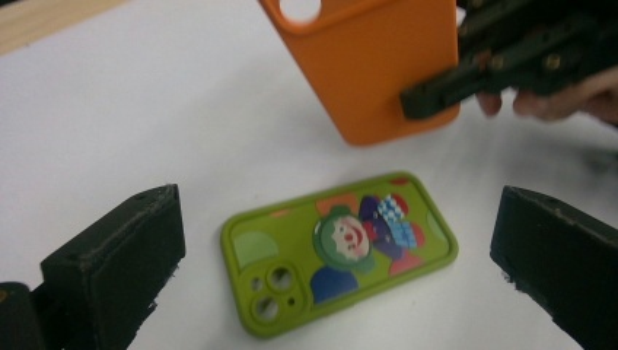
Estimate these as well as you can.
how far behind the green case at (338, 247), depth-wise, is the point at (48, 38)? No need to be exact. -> Estimated 7cm.
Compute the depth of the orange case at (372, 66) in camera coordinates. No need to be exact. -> 16cm or so.
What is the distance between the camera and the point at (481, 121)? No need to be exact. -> 31cm, roughly.
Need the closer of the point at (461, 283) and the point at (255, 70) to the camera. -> I'd say the point at (461, 283).
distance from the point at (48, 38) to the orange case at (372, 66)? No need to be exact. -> About 29cm apart.
